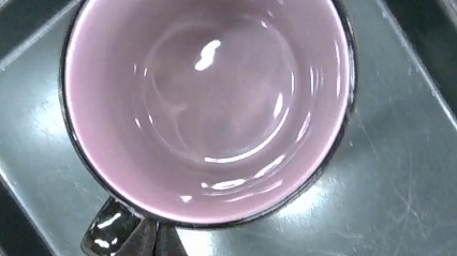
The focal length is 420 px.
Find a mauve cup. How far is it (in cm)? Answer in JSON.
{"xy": [207, 71], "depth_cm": 16.8}
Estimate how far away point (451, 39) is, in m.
0.169
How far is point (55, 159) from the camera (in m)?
0.226
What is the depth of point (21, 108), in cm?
22.4
